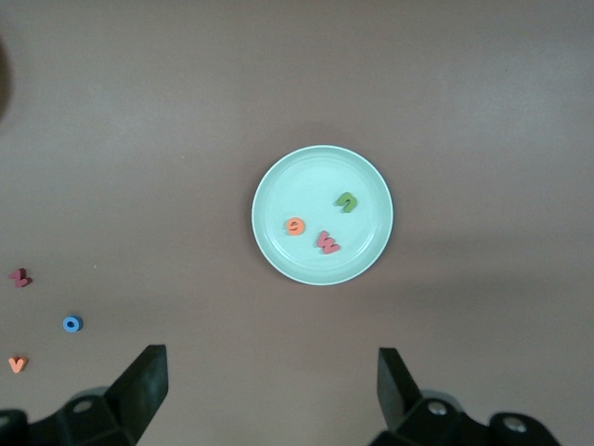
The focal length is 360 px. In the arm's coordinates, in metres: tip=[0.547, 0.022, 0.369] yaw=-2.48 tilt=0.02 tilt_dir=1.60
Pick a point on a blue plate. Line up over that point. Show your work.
Blue plate: at (303, 186)
Where the gripper would land: (292, 232)
Error right in the picture ≈ 0.018 m
Error up in the picture ≈ 0.067 m
Picture right, in the arm's axes = (cos(yaw), sin(yaw)) = (cos(-2.48), sin(-2.48)) = (-0.789, -0.614)
Picture up, in the arm's axes = (-sin(yaw), cos(yaw)) = (0.614, -0.789)
Move = error right × picture right + error up × picture up = 0.018 × (-0.789, -0.614) + 0.067 × (0.614, -0.789) = (0.027, -0.064) m
New position = tip + move = (0.547, 0.022) + (0.027, -0.064) = (0.574, -0.042) m
Length of the move = √(0.027² + (-0.064)²) = 0.069 m
Lined up before the move (within 0.02 m)? 0.069 ≥ 0.02, so no
